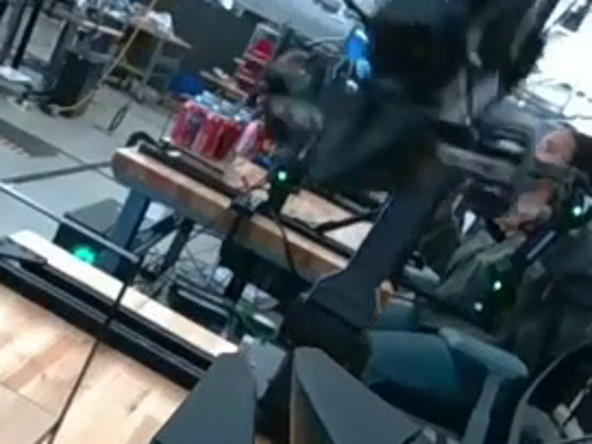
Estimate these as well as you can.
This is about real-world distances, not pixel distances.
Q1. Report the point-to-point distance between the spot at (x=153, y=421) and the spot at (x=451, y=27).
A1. 42.9 centimetres

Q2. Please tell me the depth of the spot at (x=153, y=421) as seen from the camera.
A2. 64.9 centimetres

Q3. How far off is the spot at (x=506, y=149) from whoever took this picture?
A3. 45.7 centimetres

